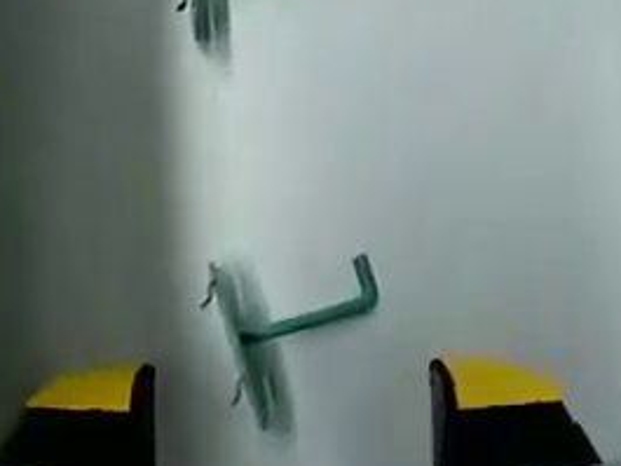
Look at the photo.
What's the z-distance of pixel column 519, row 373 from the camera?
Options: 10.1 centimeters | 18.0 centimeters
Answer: 10.1 centimeters
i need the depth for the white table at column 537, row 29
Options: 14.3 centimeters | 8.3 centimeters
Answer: 14.3 centimeters
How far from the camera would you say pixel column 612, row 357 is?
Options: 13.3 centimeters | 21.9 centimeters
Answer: 13.3 centimeters
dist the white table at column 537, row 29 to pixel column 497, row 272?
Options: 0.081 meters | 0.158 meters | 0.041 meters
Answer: 0.081 meters
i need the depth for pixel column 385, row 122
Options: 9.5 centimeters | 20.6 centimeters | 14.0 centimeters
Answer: 14.0 centimeters
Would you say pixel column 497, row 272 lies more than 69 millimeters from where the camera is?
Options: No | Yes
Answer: Yes
